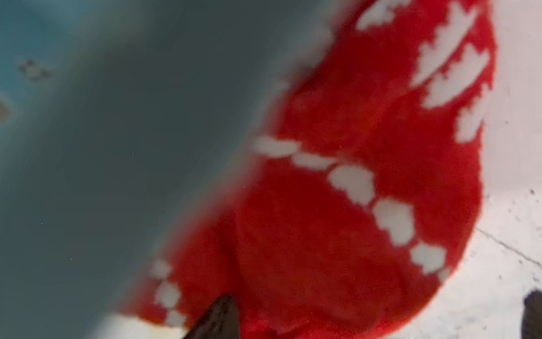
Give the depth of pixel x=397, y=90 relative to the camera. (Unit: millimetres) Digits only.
66
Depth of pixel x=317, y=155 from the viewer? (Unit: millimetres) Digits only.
81
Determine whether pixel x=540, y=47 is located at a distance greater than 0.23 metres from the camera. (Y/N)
N
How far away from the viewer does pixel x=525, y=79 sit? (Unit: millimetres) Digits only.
100
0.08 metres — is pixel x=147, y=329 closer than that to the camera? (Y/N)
N
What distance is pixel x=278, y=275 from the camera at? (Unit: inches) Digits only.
4
